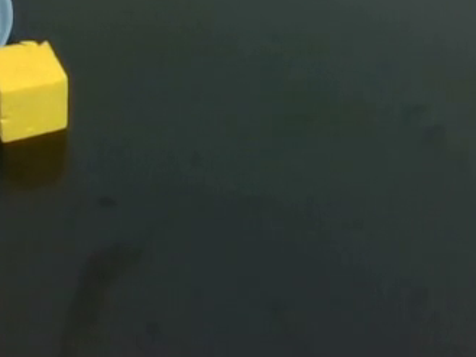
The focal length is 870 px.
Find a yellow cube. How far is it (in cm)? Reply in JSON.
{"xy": [23, 80], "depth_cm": 33.2}
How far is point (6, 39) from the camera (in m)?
0.374
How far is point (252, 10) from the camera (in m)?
0.432
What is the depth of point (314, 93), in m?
0.391
